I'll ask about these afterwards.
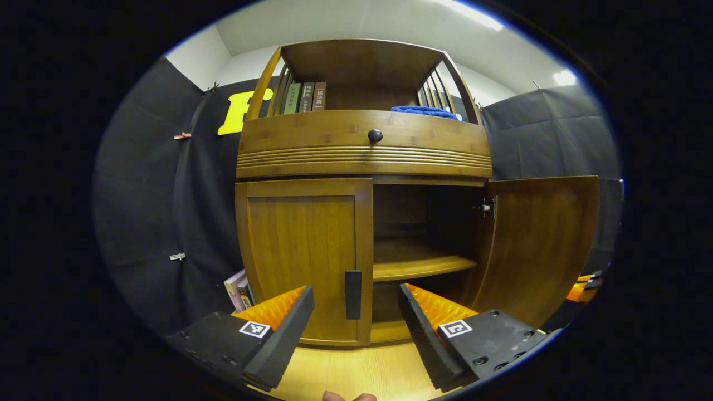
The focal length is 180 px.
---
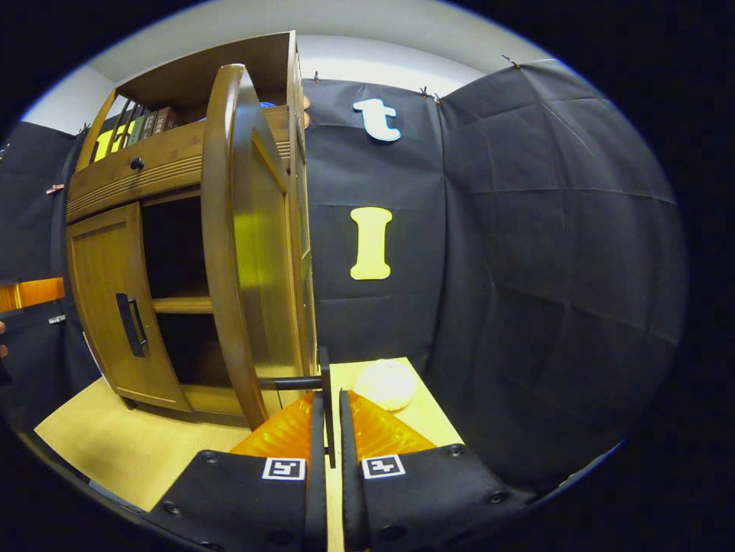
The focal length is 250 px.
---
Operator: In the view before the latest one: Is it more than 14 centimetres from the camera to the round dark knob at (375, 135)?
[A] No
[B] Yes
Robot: B
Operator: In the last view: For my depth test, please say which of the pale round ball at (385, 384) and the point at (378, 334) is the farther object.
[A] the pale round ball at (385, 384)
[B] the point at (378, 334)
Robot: B
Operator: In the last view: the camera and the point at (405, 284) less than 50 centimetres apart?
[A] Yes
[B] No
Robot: B
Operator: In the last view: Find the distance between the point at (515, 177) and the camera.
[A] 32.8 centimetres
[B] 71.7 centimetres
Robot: B
